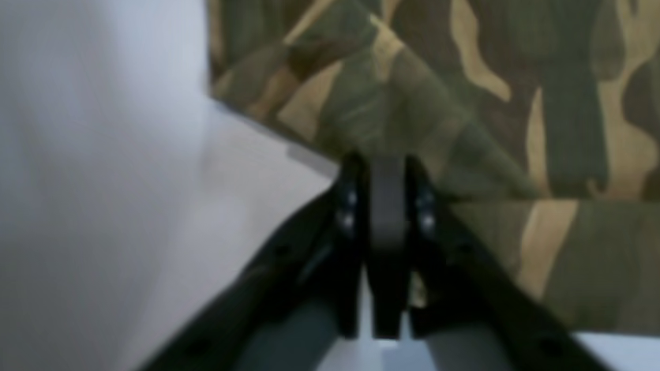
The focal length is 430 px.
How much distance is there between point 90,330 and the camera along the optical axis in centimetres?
15.8

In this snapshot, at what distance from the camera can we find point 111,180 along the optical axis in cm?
15.7

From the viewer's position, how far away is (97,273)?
15.8 centimetres

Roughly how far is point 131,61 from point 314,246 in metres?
0.109

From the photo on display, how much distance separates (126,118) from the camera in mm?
155

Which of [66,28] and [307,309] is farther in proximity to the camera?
[66,28]

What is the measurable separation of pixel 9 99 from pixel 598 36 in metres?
0.208

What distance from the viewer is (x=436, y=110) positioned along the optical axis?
0.137 meters

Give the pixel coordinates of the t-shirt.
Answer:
(655,76)

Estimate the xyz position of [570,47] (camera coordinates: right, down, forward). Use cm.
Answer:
(8.0, -4.6, 13.6)

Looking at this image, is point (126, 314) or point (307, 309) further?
point (126, 314)

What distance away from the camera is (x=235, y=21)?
0.149 meters

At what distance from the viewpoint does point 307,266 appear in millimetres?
81

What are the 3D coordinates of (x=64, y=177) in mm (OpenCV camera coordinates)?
(-93, -3, 163)

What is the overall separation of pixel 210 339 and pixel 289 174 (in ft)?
0.264

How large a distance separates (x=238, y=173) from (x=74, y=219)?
0.210 feet

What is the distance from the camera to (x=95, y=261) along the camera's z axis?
158 millimetres

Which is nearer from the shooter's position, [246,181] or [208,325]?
[208,325]
